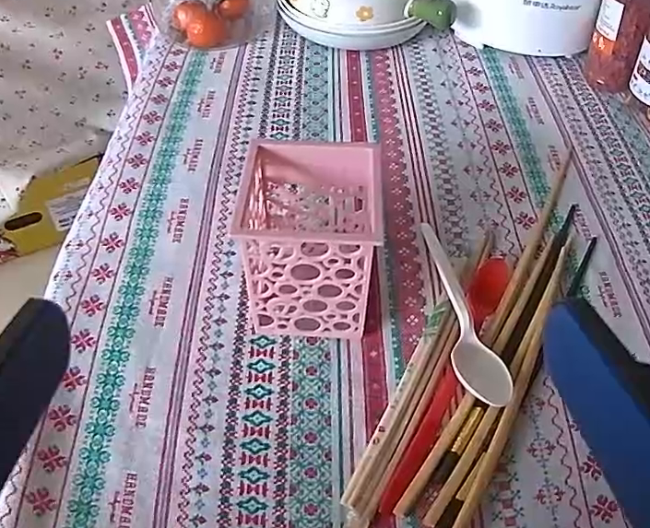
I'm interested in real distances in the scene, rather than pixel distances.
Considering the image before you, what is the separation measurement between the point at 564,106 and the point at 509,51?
0.104 meters

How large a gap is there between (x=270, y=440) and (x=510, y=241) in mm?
224

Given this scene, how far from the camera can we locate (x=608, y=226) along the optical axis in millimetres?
414

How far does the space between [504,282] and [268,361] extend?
0.165m

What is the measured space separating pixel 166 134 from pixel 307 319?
0.229 metres

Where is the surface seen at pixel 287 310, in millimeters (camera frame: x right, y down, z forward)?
(-22, 27, 335)

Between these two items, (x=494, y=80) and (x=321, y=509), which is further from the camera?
(x=494, y=80)

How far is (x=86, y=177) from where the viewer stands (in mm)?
725

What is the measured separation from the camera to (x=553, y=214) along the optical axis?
0.424 meters

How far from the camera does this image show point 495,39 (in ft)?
1.779

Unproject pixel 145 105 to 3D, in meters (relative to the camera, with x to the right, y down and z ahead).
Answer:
(-0.168, -0.143, 0.493)

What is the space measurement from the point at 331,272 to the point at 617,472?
8.91 inches

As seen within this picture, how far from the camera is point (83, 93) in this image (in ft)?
2.323

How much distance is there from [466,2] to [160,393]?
0.473 metres

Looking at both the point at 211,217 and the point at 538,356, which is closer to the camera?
the point at 538,356

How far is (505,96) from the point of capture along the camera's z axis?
20.33 inches

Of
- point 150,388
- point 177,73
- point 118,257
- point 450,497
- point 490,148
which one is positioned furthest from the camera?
point 177,73

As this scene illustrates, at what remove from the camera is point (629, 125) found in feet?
1.618

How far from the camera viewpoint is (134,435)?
1.015 feet

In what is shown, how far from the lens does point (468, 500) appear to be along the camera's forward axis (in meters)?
0.279

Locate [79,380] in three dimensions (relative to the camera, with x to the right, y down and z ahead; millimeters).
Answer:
(-150, 78, 327)

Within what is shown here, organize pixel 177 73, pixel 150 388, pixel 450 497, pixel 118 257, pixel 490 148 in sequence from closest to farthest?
pixel 450 497, pixel 150 388, pixel 118 257, pixel 490 148, pixel 177 73

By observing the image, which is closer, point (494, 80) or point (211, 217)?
point (211, 217)
